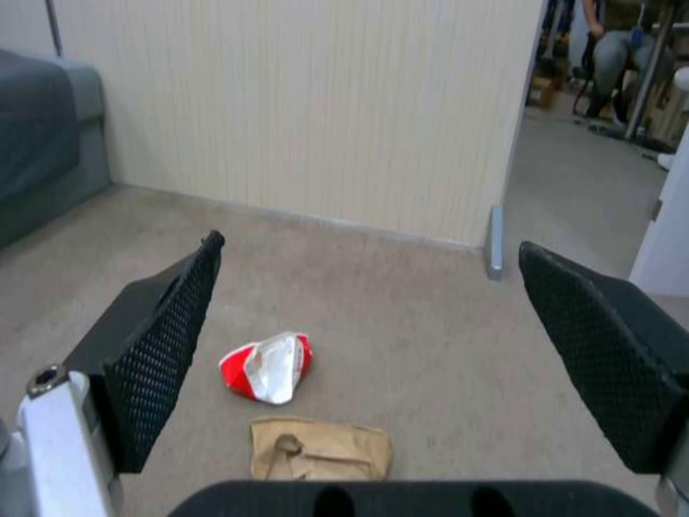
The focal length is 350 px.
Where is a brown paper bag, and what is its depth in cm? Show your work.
Location: (295, 447)
Edge pixels: (253, 448), (391, 448)
Apparent span = 391 − 253 = 138 px
True span ≈ 19.0 cm
Distance = focal length × true span / apparent span = 350 × 19.0 / 138 = 48.2 cm
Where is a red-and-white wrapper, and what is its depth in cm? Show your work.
Location: (264, 370)
Edge pixels: (227, 386), (311, 359)
Apparent span = √((311 − 227)² + (386 − 359)²) = 88 px
True span ≈ 14.7 cm
Distance = focal length × true span / apparent span = 350 × 14.7 / 88 = 58.5 cm
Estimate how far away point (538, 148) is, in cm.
224.6
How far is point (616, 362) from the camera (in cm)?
8.1
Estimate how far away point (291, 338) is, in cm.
60.7
